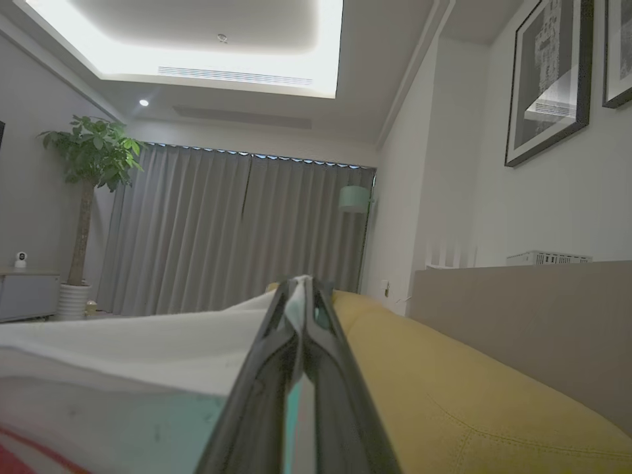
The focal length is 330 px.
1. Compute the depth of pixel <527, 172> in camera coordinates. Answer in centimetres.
133.8 centimetres
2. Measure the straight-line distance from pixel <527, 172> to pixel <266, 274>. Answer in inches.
108.5 inches
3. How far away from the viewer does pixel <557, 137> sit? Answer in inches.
45.4 inches
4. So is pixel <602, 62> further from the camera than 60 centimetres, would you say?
yes
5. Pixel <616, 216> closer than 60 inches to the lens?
yes
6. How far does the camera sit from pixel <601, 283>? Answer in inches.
21.3 inches
